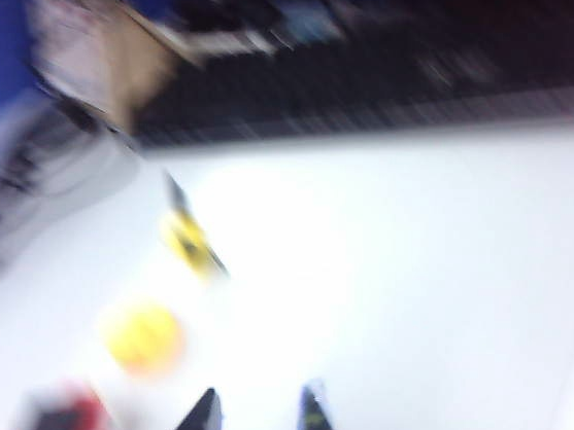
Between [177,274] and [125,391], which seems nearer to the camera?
[125,391]

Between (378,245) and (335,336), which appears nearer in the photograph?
(335,336)

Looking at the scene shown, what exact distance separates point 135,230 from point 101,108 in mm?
200

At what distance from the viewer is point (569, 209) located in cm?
31.3

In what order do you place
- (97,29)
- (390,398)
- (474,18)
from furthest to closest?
(97,29) → (474,18) → (390,398)

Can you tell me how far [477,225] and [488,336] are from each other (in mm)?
86

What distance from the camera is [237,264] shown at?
0.367 meters

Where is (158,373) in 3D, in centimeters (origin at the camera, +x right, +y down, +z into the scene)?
(-8.6, 10.7, 31.9)

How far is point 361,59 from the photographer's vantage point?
45.8 cm

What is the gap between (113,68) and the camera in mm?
511

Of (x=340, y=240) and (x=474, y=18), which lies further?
(x=474, y=18)

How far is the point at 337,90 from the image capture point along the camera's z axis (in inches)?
17.15

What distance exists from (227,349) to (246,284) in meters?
0.052

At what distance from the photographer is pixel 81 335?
0.363m

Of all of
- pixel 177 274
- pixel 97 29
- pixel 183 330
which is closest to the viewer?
pixel 183 330

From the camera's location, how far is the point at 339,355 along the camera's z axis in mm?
290

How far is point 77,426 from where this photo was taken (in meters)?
0.258

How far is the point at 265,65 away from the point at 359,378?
1.155ft

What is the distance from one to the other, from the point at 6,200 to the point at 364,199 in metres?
0.396

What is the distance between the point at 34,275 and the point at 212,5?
0.355 m

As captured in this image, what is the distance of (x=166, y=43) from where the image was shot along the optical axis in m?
0.529

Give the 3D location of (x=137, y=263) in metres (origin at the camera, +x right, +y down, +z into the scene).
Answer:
(-0.126, 0.041, 0.401)

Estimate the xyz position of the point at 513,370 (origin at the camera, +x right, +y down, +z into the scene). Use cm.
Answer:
(12.4, 8.5, 25.3)
